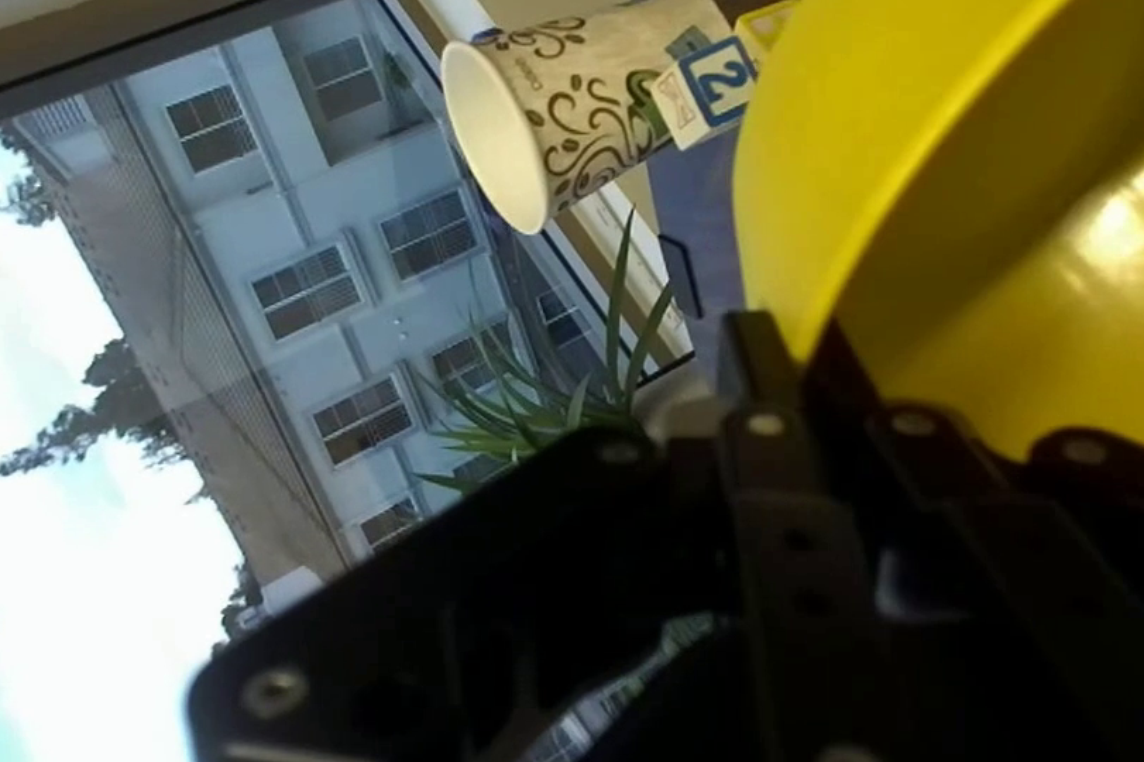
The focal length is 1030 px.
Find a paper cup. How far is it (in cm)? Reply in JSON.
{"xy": [546, 82], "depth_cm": 41.4}
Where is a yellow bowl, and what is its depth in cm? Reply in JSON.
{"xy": [1110, 146], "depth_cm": 23.0}
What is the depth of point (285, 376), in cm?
144.1
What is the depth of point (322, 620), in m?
0.093
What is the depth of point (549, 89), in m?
0.413
